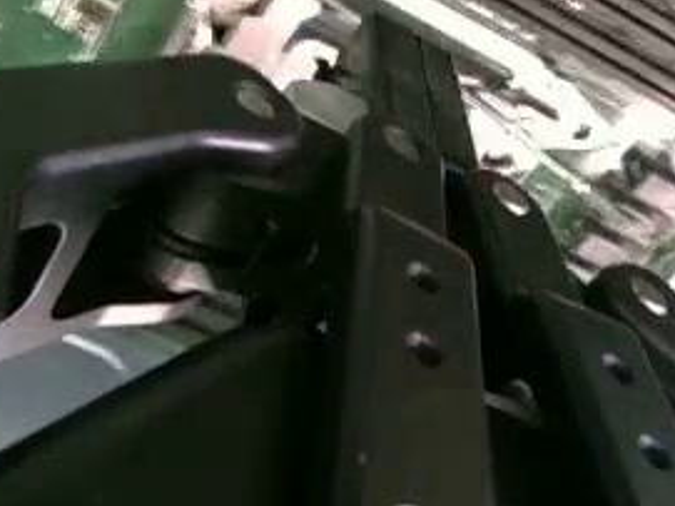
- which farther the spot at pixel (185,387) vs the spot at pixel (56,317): The spot at pixel (56,317).
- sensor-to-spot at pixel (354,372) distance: 7.7 centimetres.
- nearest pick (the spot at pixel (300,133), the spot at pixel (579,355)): The spot at pixel (579,355).
